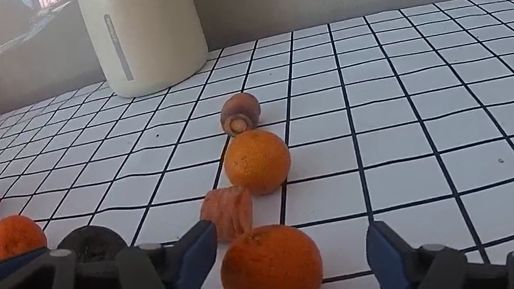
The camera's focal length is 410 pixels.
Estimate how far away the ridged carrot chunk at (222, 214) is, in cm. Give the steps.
True size ≈ 2.8 cm
Edge pixels: (200, 215), (252, 213)
Size in the image = √((252 - 200)² + (215 - 213)²) = 52 px
Depth = focal length × true size / size in the image = 410 × 2.8 / 52 = 22.1 cm
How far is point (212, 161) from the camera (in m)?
0.295
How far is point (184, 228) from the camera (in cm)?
23.5
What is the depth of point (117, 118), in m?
0.417
